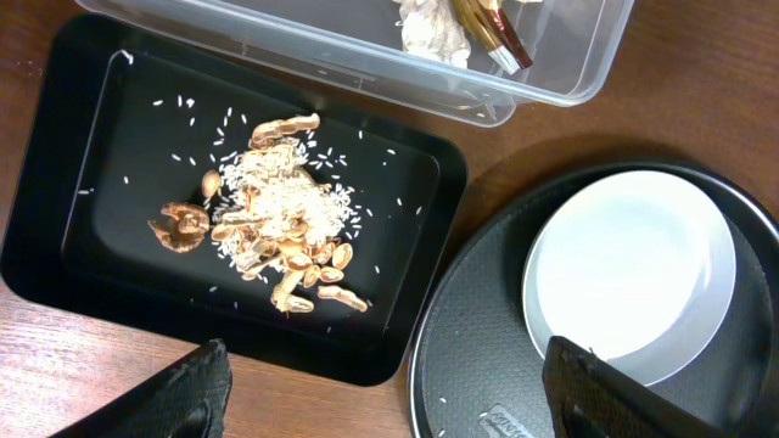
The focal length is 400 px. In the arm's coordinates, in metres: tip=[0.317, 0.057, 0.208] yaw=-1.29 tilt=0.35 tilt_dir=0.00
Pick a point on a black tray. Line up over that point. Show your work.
Black tray: at (88, 263)
Where the gripper would land: (360, 230)
Gap right in the image ≈ -0.202 m
Gap up in the image ≈ -0.025 m
Image right, in the arm's axes = (cos(yaw), sin(yaw)) = (cos(-1.29), sin(-1.29)) = (0.277, -0.961)
Image up, in the arm's axes = (-sin(yaw), cos(yaw)) = (0.961, 0.277)
Move = gap right · image right + gap up · image up = -0.202 · (0.277, -0.961) + (-0.025) · (0.961, 0.277) = (-0.080, 0.187) m
New position = tip + move = (0.317, 0.057) + (-0.080, 0.187) = (0.237, 0.244) m
Distance to move = √((-0.080)² + 0.187²) = 0.203 m
Lined up already (within 0.02 m)? 0.203 ≥ 0.02, so no
